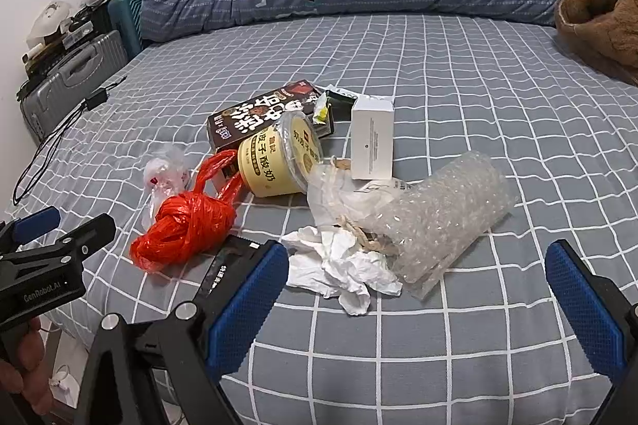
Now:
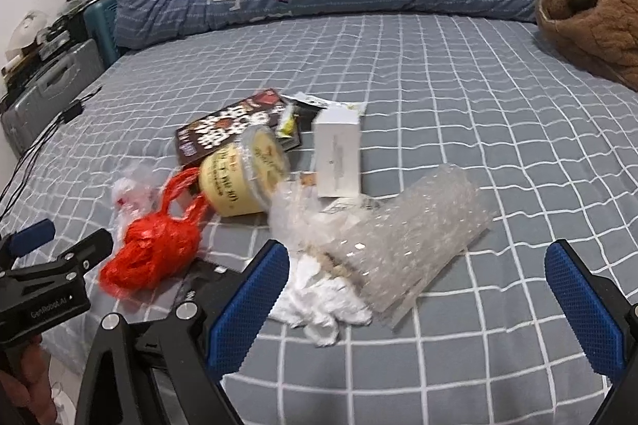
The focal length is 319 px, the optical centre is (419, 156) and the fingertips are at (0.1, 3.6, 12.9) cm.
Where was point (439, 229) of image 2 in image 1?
[467, 208]
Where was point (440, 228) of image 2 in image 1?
[467, 207]
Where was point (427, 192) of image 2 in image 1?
[455, 174]
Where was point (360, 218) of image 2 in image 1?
[394, 197]
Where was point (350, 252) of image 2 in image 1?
[386, 224]
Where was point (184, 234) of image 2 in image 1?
[219, 211]
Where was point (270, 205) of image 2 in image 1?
[306, 184]
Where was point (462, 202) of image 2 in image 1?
[487, 185]
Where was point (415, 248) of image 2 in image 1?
[445, 224]
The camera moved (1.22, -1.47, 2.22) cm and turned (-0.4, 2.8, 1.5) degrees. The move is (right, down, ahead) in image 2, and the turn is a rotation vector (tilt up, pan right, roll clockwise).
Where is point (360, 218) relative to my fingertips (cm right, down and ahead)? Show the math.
In image 1: (394, 197)
Lens distortion: too large to triangulate
Depth: about 23.3 cm
Right of the camera = (x - centre x) * depth / focal length = (360 - 419) * 23.3 / 319 = -4.3 cm
Down from the camera = (y - centre y) * depth / focal length = (218 - 156) * 23.3 / 319 = 4.5 cm
From the fingertips = (right, down, depth) - fingertips = (-4.3, 4.5, 23.3) - (0.1, 3.6, 12.9) = (-4.4, 0.9, 10.4) cm
If I closed now, would that point be between the fingertips? no
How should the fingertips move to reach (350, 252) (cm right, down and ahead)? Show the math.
In image 1: (386, 224)
Lens distortion: too large to triangulate
Depth: about 21.0 cm
Right of the camera: about -4.8 cm
Down from the camera: about 6.6 cm
From the fingertips = (right, down, depth) - fingertips = (-4.8, 6.6, 21.0) - (0.1, 3.6, 12.9) = (-4.9, 3.0, 8.1) cm
If I closed now, would that point be between the fingertips? no
